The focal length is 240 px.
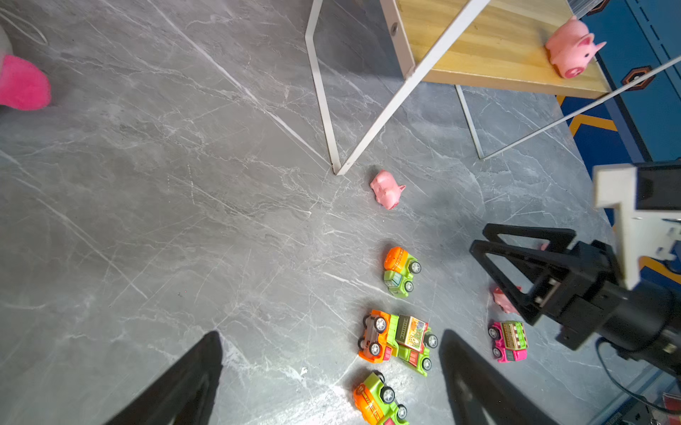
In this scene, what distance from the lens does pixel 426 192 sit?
1.167 feet

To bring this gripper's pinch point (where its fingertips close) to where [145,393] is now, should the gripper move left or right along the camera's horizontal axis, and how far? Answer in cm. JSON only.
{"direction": "left", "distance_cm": 5.1}

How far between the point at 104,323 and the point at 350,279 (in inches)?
8.81

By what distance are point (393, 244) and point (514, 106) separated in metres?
0.44

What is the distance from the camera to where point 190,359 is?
2.98 inches

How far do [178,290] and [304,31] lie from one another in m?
0.35

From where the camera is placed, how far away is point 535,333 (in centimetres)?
35.9

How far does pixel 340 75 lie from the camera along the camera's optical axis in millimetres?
354

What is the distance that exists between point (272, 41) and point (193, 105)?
14.1cm

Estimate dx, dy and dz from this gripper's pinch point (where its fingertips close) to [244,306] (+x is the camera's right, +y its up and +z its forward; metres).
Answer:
(-0.087, -0.039, 0.138)

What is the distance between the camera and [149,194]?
229 mm

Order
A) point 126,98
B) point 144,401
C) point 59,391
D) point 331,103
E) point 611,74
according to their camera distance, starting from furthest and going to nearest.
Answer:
point 611,74, point 331,103, point 126,98, point 59,391, point 144,401

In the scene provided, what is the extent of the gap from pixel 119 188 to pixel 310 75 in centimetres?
25.4

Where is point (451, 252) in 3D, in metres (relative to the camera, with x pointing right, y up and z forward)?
(0.170, -0.059, 0.343)

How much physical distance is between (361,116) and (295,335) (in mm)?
281

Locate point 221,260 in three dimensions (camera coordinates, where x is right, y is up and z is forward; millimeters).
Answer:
(-111, -48, 236)

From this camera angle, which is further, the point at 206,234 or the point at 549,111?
the point at 549,111

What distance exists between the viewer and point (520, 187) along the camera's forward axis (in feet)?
1.44

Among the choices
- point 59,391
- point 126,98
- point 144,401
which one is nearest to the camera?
point 144,401

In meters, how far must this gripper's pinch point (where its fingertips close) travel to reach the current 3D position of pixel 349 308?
0.18

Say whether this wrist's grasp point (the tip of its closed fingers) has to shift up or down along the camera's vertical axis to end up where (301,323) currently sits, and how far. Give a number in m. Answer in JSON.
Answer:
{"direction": "down", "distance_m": 0.061}

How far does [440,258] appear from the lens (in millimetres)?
334

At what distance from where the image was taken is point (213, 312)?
223 mm

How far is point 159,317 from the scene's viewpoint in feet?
0.68

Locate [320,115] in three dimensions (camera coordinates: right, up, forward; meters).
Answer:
(-0.017, 0.118, 0.323)

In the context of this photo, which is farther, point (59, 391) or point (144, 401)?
point (59, 391)
